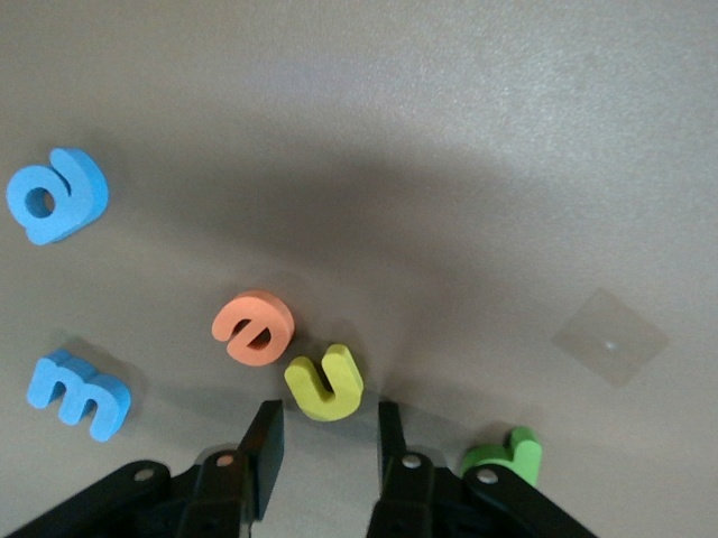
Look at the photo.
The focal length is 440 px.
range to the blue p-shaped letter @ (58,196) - 13.9 centimeters.
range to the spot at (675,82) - 11.8 centimeters.
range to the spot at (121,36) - 13.2 centimeters.
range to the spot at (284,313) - 14.4 centimeters.
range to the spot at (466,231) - 13.5 centimeters.
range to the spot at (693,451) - 14.6 centimeters.
